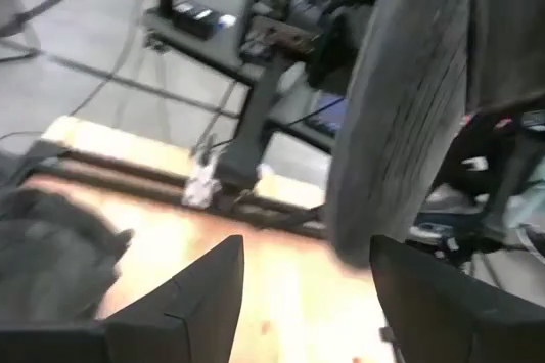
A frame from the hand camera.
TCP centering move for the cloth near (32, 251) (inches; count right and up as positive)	-10, -5
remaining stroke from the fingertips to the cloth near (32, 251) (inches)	8
